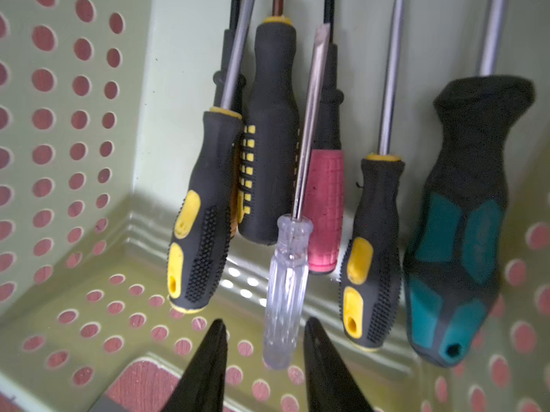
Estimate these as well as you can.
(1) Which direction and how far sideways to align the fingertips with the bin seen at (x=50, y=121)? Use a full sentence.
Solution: The left-right offset of the bin seen at (x=50, y=121) with respect to the end effector is 3.5 in left.
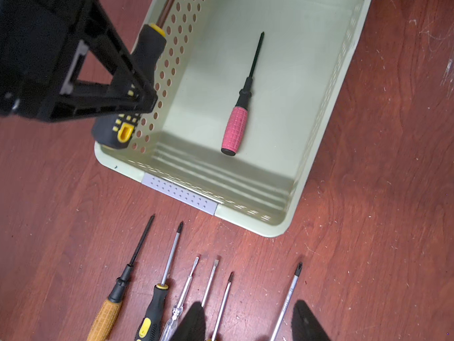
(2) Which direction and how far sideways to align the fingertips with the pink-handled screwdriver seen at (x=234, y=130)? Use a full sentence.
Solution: The left-right offset of the pink-handled screwdriver seen at (x=234, y=130) with respect to the end effector is 0.7 in left.
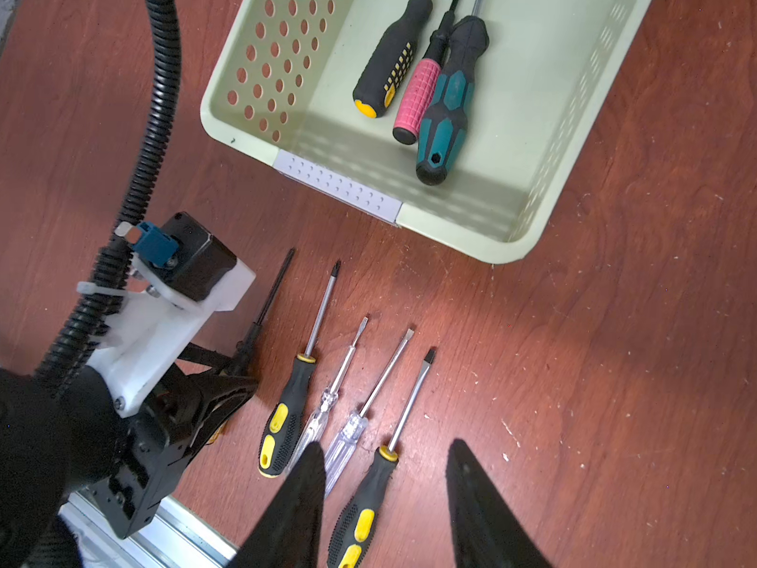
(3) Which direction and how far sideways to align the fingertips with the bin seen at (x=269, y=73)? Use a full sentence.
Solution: The left-right offset of the bin seen at (x=269, y=73) with respect to the end effector is 3.3 in left.
